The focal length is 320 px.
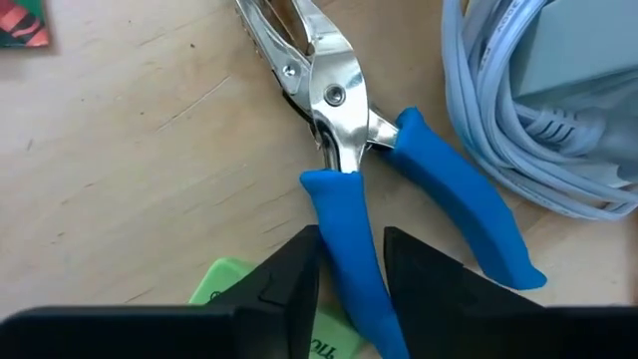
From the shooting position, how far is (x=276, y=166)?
0.375ft

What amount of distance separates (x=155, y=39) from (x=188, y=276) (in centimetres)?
8.0

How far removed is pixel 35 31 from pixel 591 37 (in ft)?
0.516

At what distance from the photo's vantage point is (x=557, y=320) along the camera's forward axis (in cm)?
3.7

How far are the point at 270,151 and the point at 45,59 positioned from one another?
7.5 centimetres

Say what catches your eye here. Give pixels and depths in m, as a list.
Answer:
- green stick [224, 277]: 0.103 m

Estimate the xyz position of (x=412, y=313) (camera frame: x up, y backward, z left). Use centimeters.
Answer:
(-3.3, -8.1, -2.3)

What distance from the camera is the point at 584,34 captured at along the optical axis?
0.082 meters

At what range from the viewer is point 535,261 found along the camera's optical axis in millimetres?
134

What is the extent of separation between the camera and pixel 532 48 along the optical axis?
0.095 metres

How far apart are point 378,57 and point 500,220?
2.78 inches

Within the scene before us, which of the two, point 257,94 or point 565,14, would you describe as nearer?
point 565,14

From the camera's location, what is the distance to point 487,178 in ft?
0.414

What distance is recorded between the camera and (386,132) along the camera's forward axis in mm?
103

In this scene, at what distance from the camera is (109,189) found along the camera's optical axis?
10.5 centimetres

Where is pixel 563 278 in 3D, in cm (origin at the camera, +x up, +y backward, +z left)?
(-4.1, -13.8, -10.5)

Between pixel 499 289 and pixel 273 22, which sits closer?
pixel 499 289

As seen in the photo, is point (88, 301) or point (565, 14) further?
point (88, 301)
